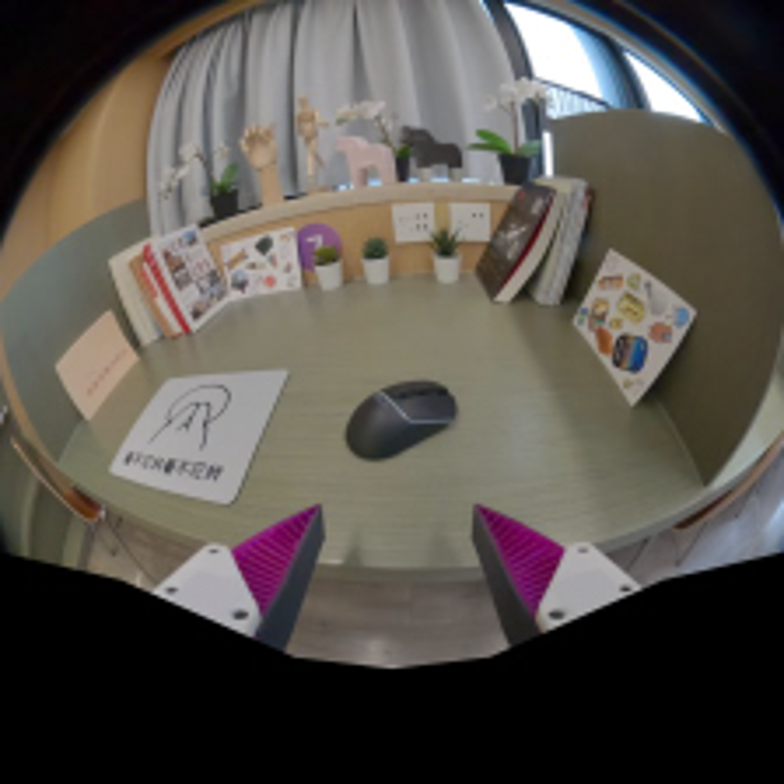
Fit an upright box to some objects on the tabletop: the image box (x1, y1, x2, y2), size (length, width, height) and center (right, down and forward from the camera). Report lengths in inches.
1. black computer mouse: [346, 382, 458, 458], [3.8, 1.7, 1.2], [0.3, 0.9, 10.1] in

